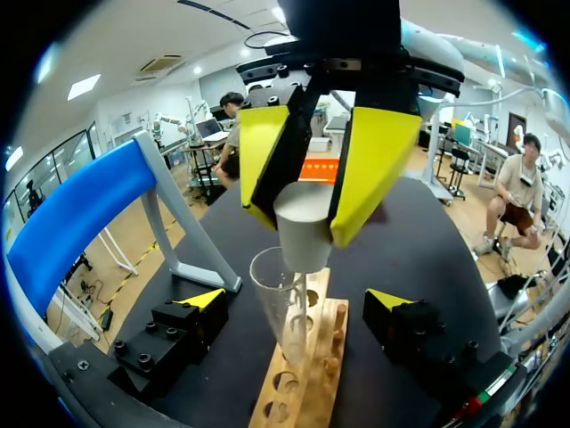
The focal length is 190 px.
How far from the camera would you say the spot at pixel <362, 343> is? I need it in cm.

Roughly 20.4cm from the viewpoint.

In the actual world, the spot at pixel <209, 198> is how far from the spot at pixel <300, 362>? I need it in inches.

Straight line: 91.1in.

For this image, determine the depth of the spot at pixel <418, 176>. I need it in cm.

Close to 212.8cm.

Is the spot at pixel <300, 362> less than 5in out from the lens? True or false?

false

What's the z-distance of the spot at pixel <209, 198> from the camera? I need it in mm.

I'd say 2183mm.

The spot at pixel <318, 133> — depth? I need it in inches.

It's about 136.0in away.

